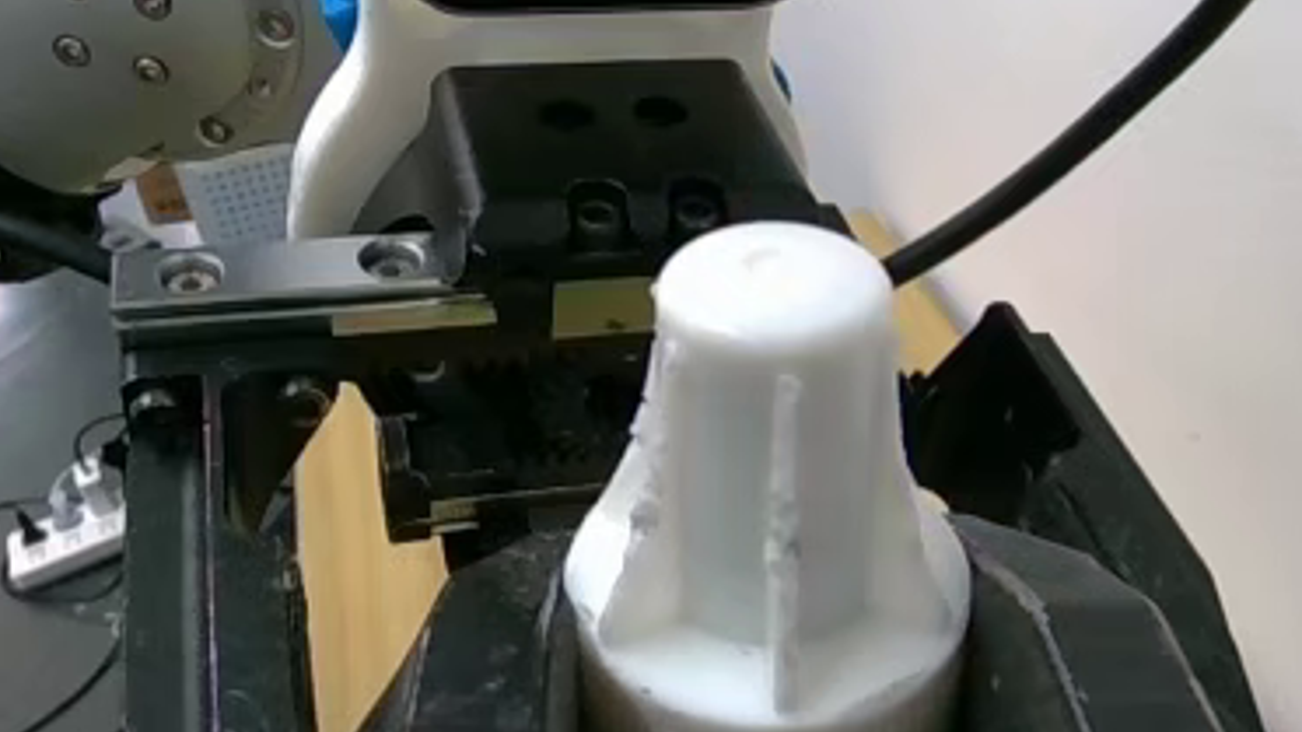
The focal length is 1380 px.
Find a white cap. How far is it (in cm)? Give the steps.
Location: (768, 586)
Endpoints: (570, 593), (960, 552)
Size in the image = √((960 - 570)² + (593 - 552)²) = 392 px
True size ≈ 2.4 cm
Distance = focal length × true size / size in the image = 1380 × 2.4 / 392 = 8.4 cm
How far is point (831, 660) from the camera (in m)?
0.079
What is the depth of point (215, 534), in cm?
12.0
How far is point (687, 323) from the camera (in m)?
0.073
